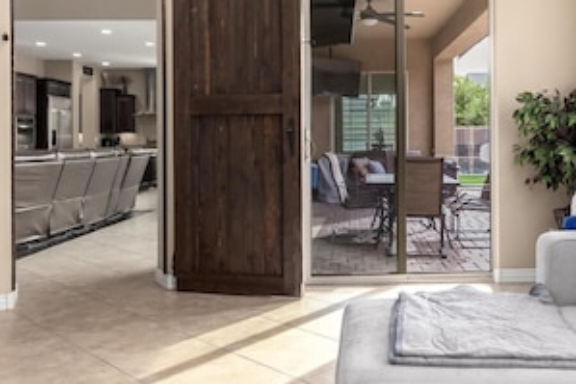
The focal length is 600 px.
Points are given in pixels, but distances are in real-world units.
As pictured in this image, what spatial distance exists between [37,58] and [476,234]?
10522 mm

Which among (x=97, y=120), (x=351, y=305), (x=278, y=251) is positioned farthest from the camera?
(x=97, y=120)

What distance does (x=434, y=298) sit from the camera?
2.23 m

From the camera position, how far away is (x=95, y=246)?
6.49 m

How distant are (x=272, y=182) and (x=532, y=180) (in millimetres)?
1902

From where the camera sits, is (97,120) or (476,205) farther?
(97,120)

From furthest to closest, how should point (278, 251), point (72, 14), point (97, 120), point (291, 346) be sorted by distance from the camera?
point (97, 120), point (72, 14), point (278, 251), point (291, 346)

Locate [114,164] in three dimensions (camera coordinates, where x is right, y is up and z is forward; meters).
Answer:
(-2.09, 0.36, 7.70)

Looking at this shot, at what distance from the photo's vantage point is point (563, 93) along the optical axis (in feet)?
13.8

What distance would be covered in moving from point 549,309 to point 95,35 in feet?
29.3

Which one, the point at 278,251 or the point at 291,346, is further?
the point at 278,251

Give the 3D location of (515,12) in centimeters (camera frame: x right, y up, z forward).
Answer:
(170, 133, 416)

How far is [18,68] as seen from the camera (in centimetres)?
1186

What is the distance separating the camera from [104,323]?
384cm

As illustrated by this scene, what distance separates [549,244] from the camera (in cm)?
228

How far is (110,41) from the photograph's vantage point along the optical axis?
1020cm

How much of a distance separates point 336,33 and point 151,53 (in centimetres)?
790

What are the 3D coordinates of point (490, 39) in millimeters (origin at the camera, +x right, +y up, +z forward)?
(1523, 1142, 4235)

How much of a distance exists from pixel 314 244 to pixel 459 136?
1426 mm

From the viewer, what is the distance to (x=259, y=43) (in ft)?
13.5

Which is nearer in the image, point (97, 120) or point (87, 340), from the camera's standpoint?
point (87, 340)

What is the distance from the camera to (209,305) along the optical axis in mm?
4090

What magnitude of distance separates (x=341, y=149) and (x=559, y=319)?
276cm
